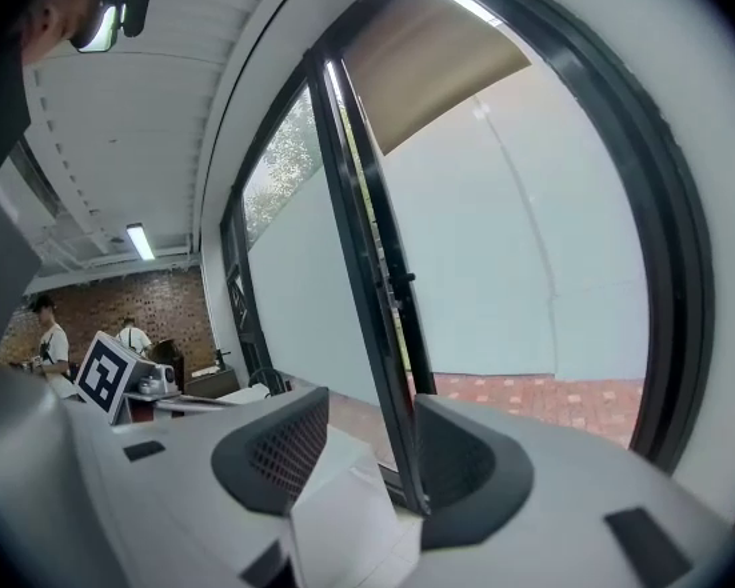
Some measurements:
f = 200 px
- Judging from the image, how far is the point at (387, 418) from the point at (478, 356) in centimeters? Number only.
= 42.1
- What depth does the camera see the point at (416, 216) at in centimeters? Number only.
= 61.7
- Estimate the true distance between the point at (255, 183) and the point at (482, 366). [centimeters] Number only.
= 203.3
